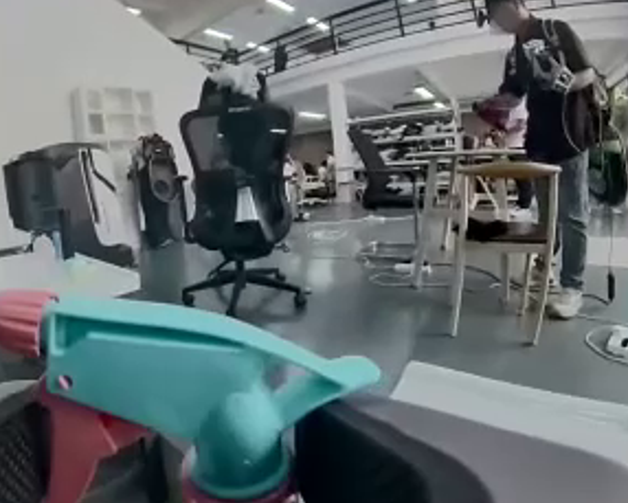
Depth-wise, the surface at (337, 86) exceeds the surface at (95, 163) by 4.31 m.
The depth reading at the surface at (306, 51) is 7.18 m.
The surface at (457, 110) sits 5.85 m from the camera.
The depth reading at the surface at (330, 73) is 6.41 m.
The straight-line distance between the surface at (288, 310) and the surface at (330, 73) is 5.94 m.
